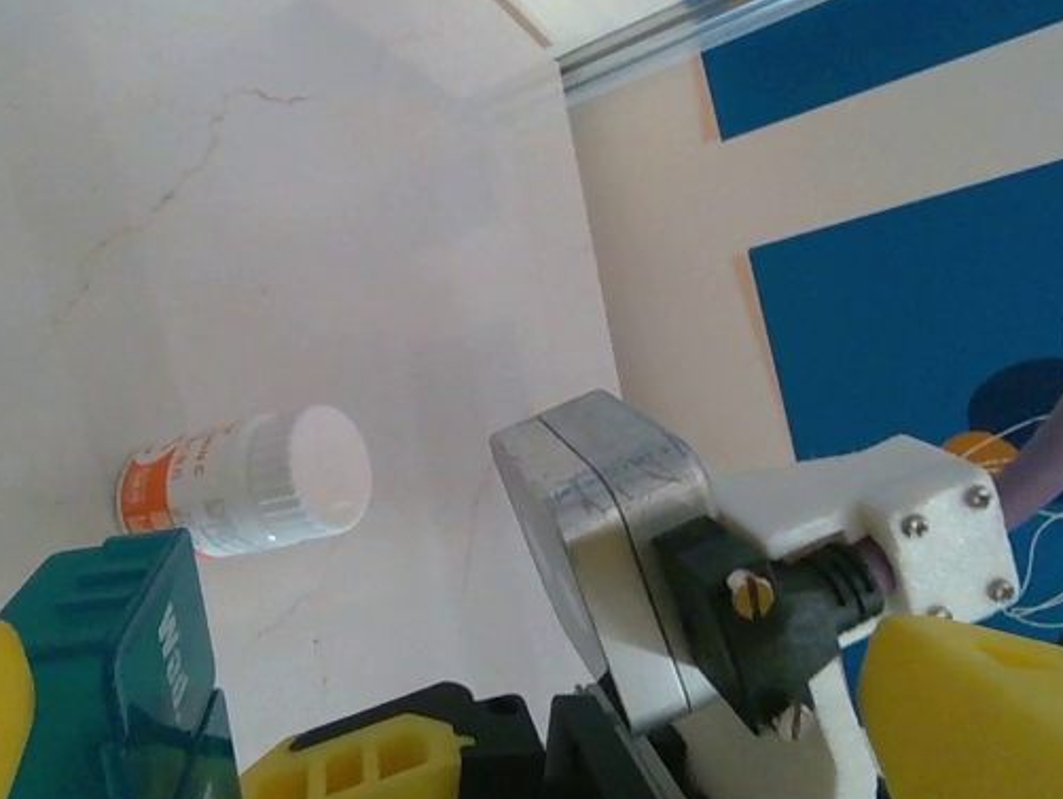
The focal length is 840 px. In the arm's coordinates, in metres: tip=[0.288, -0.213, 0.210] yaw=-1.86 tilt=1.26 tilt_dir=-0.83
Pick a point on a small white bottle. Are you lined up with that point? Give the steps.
Small white bottle: pixel (255, 484)
Where the gripper would land if it went straight down: (177, 688)
Error right in the picture ≈ 0.090 m
Error up in the picture ≈ 0.074 m
Picture right, in the arm's axes = (cos(yaw), sin(yaw)) = (cos(-1.86), sin(-1.86)) = (-0.285, -0.958)
Picture up, in the arm's axes = (-sin(yaw), cos(yaw)) = (0.958, -0.285)
Move = error right · picture right + error up · picture up = 0.090 · (-0.285, -0.958) + 0.074 · (0.958, -0.285) = (0.045, -0.107) m
New position = tip + move = (0.288, -0.213) + (0.045, -0.107) = (0.333, -0.320) m
Distance to move = √(0.045² + (-0.107)²) = 0.116 m
Lined up (within 0.02 m)? 0.116 ≥ 0.02, so no
